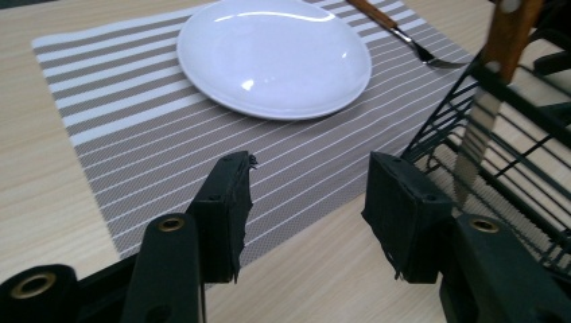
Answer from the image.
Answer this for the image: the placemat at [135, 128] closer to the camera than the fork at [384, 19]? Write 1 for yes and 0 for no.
1

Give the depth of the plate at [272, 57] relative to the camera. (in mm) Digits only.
316

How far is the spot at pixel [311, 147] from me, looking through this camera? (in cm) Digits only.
26.1

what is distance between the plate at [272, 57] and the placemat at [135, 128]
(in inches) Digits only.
6.2

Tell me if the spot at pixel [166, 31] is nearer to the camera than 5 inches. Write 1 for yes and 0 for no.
0

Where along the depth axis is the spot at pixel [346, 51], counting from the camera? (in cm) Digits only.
32.8

